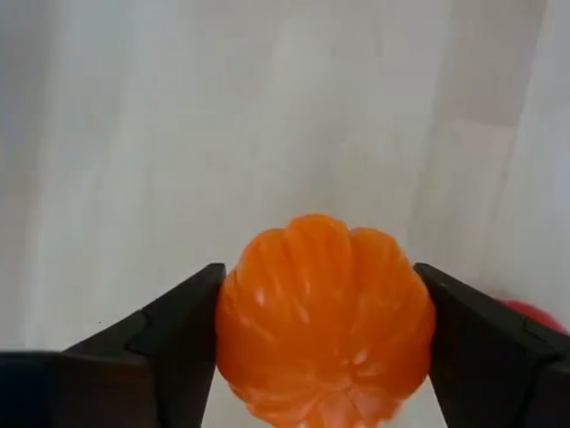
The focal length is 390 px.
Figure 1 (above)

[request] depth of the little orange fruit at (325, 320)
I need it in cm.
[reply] The camera is 7.5 cm from the little orange fruit at (325, 320).
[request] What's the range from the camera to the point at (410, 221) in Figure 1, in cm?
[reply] Close to 22.1 cm.
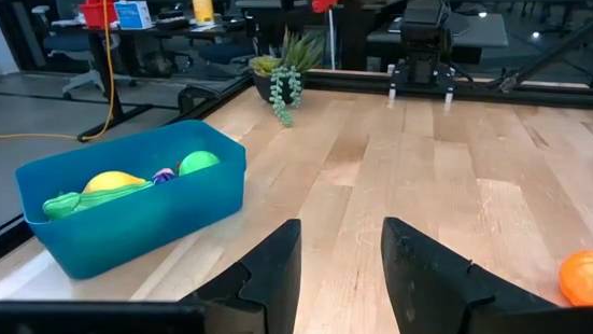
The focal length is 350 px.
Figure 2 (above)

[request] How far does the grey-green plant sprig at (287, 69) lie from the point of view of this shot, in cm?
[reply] About 62.0 cm.
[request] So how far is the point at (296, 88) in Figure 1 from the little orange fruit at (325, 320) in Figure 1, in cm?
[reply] Close to 17.5 cm.
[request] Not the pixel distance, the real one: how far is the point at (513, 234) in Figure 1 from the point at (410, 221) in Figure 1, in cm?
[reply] Around 5.7 cm.
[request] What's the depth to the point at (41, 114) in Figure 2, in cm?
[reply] 302.5 cm from the camera.
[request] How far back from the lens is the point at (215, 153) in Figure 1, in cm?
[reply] The depth is 22.9 cm.
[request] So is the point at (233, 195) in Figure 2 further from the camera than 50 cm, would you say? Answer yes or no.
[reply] no
